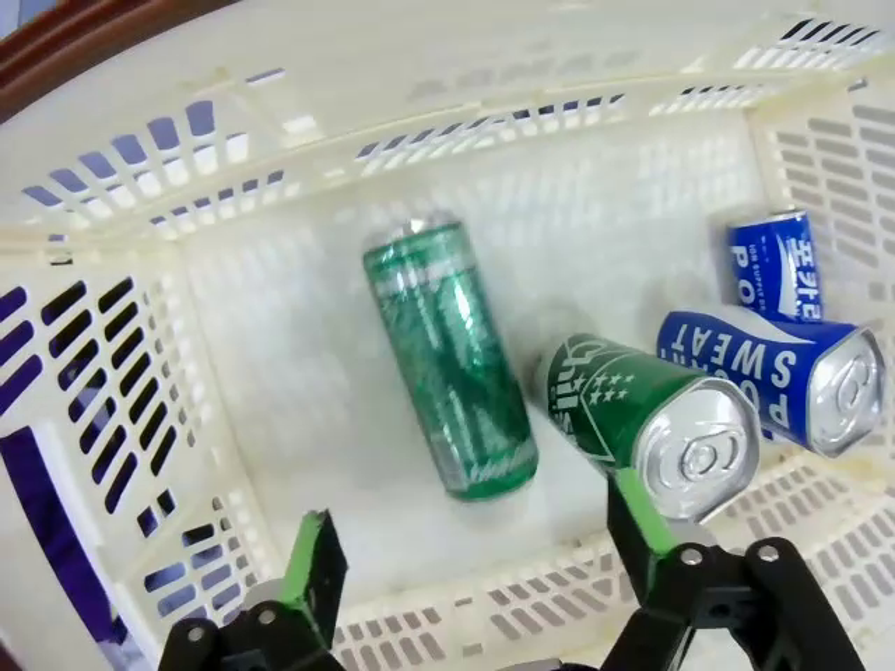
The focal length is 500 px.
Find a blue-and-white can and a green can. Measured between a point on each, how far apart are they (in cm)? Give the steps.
Blue-and-white can: at (772, 248), depth ≈ 22.9 cm
Green can: at (650, 415), depth ≈ 16.2 cm
Difference across the image ≈ 13.0 cm
Depth difference = 22.9 - 16.2 = 6.7 cm
Straight-line distance = √(difference across the image² + depth difference²) = √(13.0² + 6.7²) = 14.6 cm
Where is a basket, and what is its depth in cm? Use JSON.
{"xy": [200, 376], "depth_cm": 24.8}
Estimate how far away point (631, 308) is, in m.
0.271
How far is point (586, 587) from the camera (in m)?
0.255
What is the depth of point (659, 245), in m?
0.266
